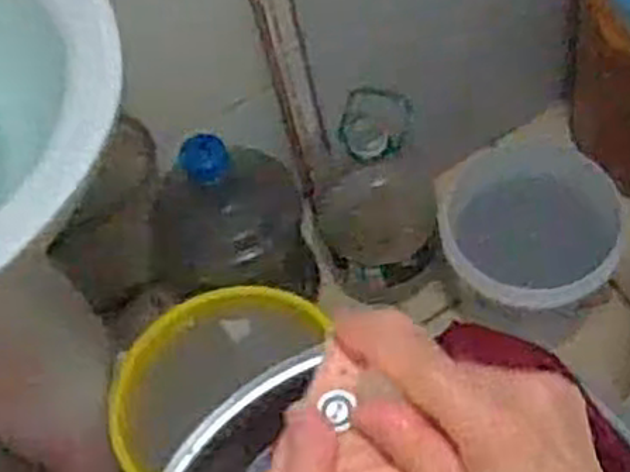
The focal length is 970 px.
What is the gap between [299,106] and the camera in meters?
1.402

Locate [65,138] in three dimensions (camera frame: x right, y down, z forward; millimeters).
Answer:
(-186, -76, 793)

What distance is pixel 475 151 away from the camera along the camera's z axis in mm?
1442

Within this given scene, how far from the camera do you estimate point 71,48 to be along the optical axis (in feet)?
2.742

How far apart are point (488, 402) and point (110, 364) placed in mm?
1031

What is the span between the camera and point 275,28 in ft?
4.174

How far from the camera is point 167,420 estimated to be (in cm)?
134.1

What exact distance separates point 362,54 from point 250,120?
0.609 ft

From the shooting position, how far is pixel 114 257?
1365 mm

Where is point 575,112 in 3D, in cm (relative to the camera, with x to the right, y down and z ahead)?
(42.0, -20.1, 151.8)

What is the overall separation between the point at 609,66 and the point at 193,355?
75.5cm

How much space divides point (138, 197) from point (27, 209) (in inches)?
24.06

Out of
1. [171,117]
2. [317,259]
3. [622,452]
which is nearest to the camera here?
[622,452]

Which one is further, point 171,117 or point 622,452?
point 171,117

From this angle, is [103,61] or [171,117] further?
[171,117]

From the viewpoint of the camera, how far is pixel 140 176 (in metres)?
1.358

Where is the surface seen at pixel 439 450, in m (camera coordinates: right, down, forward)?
(0.051, 0.087, 0.395)

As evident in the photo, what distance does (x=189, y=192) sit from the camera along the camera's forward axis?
1.370 m

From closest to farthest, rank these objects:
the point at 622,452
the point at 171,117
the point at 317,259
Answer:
the point at 622,452, the point at 171,117, the point at 317,259

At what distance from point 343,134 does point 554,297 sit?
406mm

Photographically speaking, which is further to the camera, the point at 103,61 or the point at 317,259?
the point at 317,259

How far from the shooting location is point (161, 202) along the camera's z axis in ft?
4.492

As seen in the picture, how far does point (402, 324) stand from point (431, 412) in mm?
52
